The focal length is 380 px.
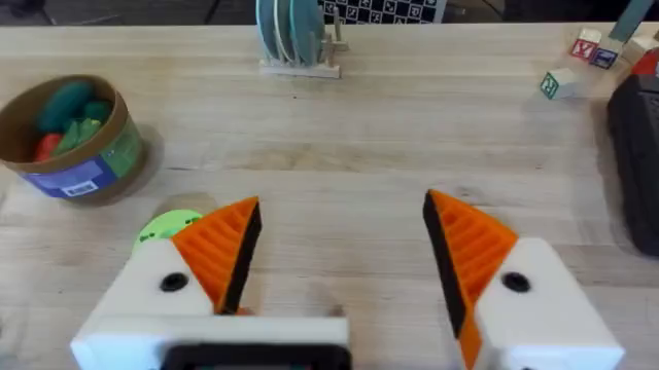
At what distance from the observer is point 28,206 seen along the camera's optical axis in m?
0.472

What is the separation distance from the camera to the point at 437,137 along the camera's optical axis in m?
0.507

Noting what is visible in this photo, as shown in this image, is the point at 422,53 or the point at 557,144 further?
the point at 422,53

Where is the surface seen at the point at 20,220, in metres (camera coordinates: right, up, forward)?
(-0.384, -0.050, 0.460)

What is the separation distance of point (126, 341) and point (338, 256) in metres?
0.329

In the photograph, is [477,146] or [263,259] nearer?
[263,259]

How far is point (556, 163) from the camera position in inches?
18.69

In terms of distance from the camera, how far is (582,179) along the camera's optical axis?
18.12 inches

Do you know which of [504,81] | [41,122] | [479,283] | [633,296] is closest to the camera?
[479,283]

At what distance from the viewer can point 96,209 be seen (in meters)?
0.464

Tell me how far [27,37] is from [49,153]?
424 millimetres

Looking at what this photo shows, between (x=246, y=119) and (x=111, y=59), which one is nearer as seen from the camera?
(x=246, y=119)

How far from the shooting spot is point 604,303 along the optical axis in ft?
1.236

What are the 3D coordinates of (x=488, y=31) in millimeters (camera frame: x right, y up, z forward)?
(259, 249, 631)

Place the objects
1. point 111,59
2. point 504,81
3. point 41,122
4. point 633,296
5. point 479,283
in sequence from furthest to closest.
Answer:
point 111,59
point 504,81
point 41,122
point 633,296
point 479,283

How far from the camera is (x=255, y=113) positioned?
546mm

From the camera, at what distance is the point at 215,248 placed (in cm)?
14.2

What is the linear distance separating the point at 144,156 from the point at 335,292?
0.314 m

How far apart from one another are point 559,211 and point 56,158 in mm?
552

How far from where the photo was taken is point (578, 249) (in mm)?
410

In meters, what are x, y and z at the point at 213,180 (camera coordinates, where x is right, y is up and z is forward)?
(-0.154, -0.001, 0.482)

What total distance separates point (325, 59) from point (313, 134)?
0.139 metres

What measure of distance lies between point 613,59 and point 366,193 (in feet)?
1.404
